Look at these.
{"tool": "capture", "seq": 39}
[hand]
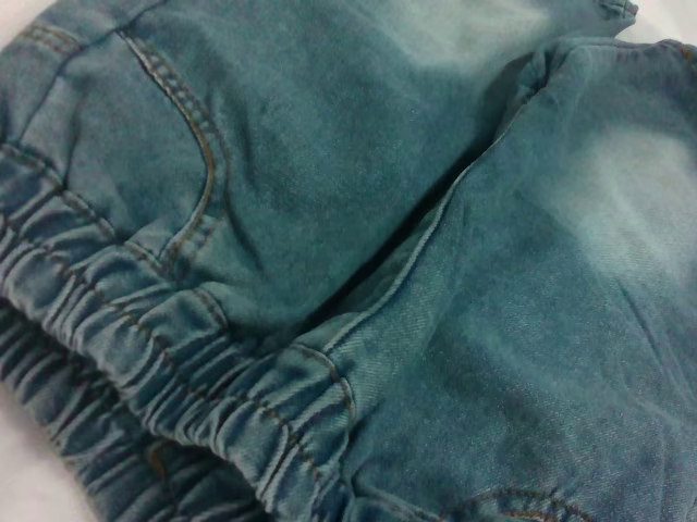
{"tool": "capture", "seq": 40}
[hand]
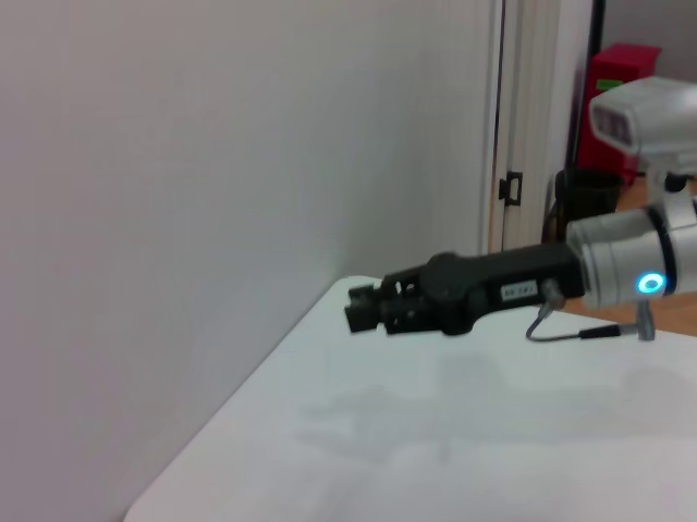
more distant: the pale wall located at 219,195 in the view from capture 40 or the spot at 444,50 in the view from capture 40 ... spot at 444,50 in the view from capture 40
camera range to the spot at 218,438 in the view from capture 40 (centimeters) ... 55.6
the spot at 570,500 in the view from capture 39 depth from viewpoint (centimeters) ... 23.0
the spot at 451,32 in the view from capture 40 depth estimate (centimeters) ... 97.7
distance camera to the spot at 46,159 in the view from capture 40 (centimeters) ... 37.0
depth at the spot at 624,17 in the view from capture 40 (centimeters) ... 246.9
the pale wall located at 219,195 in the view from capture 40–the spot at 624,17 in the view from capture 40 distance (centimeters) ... 241.1
